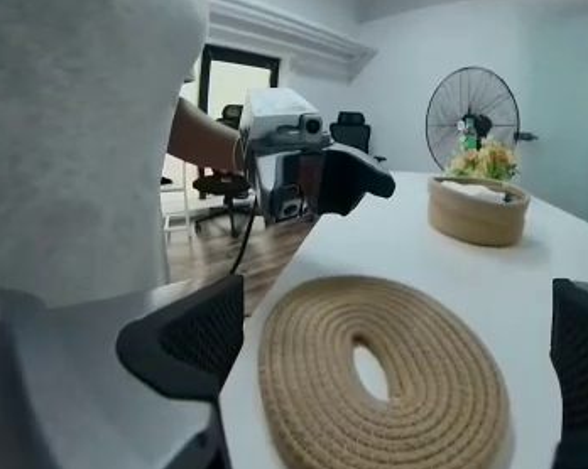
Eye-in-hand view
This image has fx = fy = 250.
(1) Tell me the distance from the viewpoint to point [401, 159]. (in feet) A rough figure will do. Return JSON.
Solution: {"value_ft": 9}
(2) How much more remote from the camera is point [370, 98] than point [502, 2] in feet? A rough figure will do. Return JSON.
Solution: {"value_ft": 6}
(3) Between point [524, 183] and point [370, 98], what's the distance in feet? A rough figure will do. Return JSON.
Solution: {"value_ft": 7}
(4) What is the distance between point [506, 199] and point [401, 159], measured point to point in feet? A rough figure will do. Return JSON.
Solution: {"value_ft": 9}
